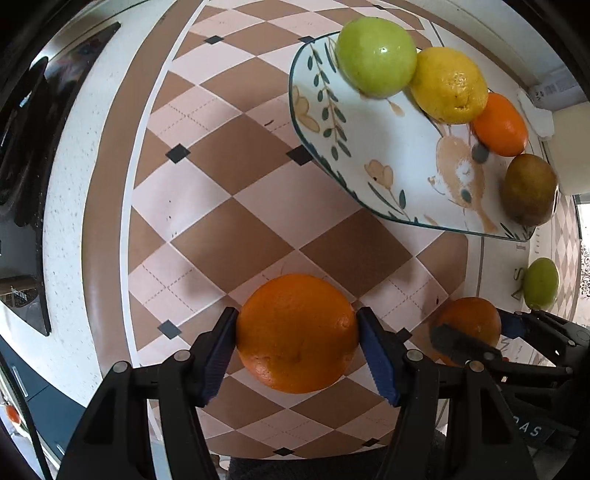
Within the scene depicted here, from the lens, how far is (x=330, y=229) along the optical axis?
0.14m

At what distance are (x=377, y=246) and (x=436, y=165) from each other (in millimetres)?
78

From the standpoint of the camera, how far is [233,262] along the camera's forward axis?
5.27 inches

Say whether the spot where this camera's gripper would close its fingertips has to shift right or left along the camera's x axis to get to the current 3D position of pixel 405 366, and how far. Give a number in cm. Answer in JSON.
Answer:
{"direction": "right", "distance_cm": 4.0}

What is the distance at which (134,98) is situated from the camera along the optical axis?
0.391ft

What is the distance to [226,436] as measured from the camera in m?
0.14

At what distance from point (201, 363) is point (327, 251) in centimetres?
9.6

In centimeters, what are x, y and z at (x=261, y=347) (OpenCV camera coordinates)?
(-1.5, 4.1, 8.9)

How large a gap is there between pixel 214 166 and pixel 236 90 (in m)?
0.06

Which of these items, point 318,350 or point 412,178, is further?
point 412,178

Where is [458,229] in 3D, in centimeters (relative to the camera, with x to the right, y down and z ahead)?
(10.2, -1.3, 11.6)

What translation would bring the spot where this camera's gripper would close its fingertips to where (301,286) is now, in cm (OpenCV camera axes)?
(0.3, -1.9, -2.9)

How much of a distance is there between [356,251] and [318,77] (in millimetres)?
119

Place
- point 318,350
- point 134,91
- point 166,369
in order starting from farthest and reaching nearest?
point 134,91
point 318,350
point 166,369

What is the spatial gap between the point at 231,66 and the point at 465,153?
0.20 meters

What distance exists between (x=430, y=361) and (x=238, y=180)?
13.7 centimetres

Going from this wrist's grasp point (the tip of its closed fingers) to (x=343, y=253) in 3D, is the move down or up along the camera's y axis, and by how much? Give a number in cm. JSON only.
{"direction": "up", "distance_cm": 3.3}

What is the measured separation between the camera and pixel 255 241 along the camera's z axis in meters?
0.14

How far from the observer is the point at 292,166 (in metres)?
0.14

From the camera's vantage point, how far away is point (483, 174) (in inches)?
5.56

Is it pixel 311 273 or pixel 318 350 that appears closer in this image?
pixel 318 350

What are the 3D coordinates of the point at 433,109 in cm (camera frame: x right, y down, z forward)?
(9.4, -9.7, 11.2)

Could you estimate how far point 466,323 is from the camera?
10.8cm

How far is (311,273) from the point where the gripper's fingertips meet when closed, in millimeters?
24

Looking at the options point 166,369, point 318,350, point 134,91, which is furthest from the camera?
point 134,91

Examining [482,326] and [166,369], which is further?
[482,326]

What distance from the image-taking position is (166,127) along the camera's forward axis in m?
0.12
